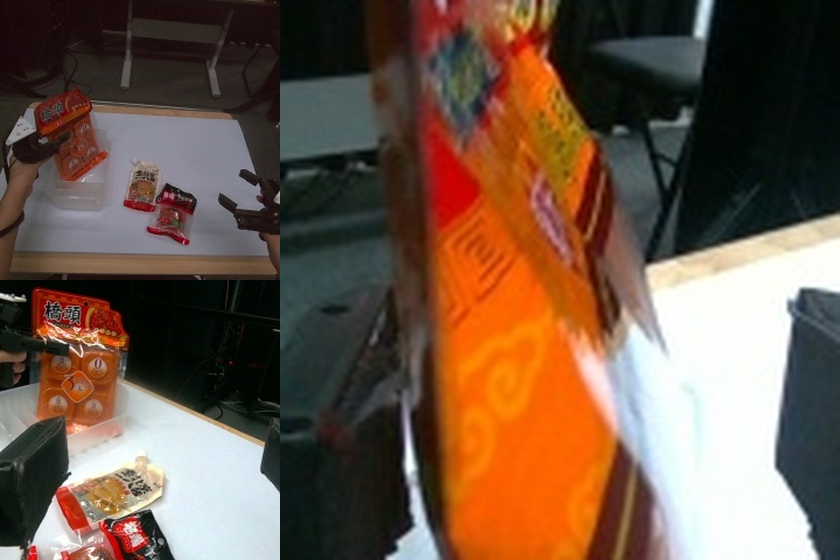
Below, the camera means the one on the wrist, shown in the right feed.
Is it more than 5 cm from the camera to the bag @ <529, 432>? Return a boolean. true
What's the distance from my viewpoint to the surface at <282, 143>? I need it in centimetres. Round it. 166 cm.
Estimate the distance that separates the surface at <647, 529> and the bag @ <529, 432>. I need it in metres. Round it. Estimated: 0.02 m.
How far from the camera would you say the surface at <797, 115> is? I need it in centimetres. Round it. Approximately 151 cm.
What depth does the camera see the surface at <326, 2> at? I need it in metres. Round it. Approximately 1.75 m.
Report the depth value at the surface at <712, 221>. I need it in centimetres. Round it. Close to 164 cm.
